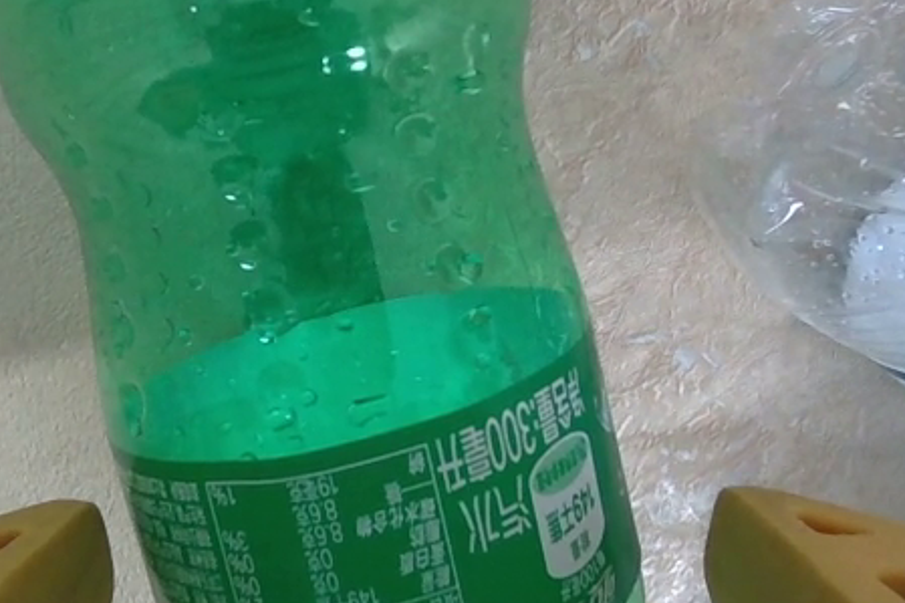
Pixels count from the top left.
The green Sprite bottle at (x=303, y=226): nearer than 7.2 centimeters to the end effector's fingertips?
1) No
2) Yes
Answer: 2)
